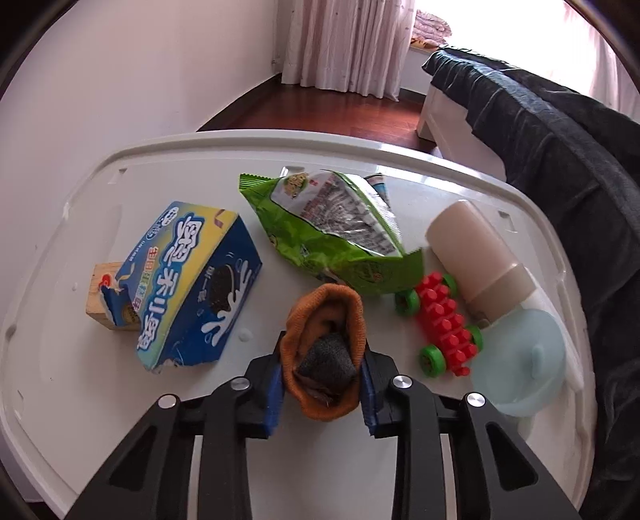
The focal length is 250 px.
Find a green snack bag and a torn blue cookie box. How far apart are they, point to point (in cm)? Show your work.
Green snack bag: pixel (336, 232), depth ≈ 12.3 cm
Torn blue cookie box: pixel (192, 284), depth ≈ 9.6 cm
Offset across the image ≈ 6.8 cm
Depth offset = 12.3 - 9.6 = 2.7 cm
Distance = √(offset across the image² + depth offset²) = √(6.8² + 2.7²) = 7.3 cm
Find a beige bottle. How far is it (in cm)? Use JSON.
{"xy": [476, 256], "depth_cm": 12.7}
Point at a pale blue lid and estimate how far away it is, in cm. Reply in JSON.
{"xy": [524, 360], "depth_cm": 13.1}
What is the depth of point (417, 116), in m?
1.23
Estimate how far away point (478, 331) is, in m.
0.12
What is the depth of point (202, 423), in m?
0.06
